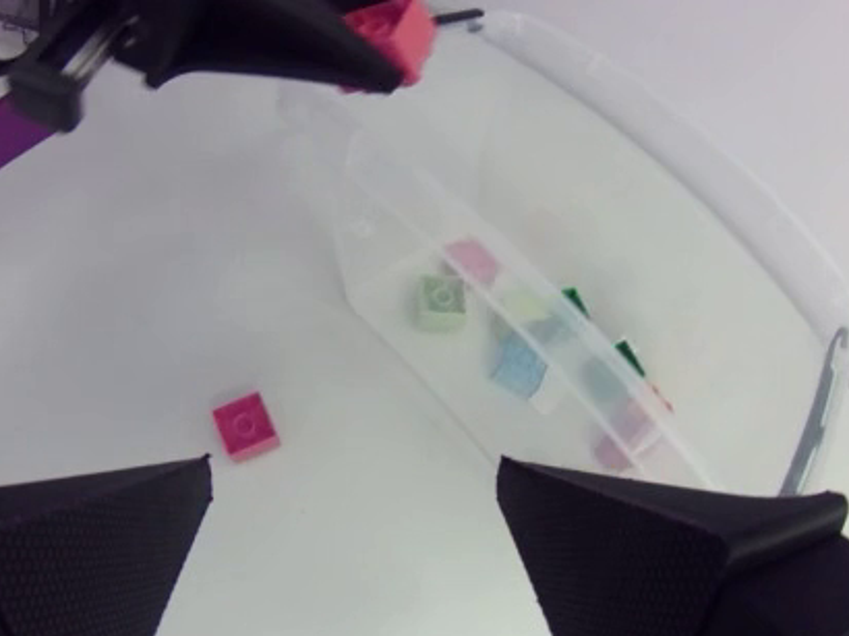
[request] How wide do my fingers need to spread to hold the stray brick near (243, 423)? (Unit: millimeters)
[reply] It's about 33 mm across.
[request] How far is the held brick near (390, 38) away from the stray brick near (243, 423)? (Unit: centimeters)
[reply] It comes to 22.2 cm.
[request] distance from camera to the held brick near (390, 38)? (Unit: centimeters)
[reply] It's about 12.6 cm away.
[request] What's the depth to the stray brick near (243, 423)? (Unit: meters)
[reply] The depth is 0.276 m.
